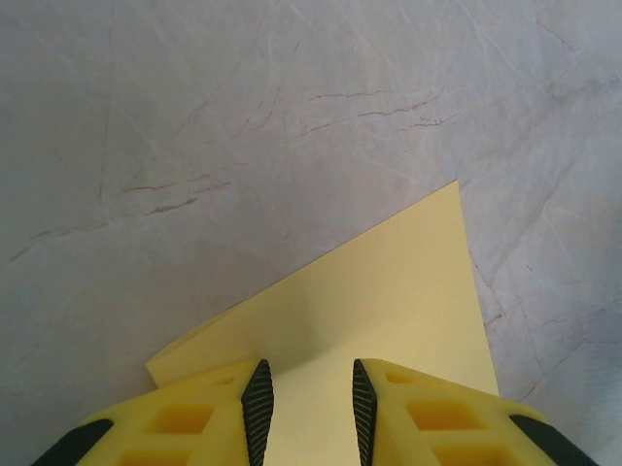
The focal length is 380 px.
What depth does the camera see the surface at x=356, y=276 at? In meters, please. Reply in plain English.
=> The camera is separated from the surface at x=356, y=276 by 0.103 meters.
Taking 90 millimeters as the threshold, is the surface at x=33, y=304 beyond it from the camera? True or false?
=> False.
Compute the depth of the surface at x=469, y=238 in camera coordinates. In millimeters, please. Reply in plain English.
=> The depth of the surface at x=469, y=238 is 125 millimeters.
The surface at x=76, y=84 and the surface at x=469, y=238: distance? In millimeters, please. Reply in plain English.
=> A straight line from the surface at x=76, y=84 to the surface at x=469, y=238 would be 115 millimeters long.
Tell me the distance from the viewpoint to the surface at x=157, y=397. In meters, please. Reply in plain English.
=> The camera is separated from the surface at x=157, y=397 by 0.069 meters.
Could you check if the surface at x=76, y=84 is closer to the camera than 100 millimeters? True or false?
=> True.
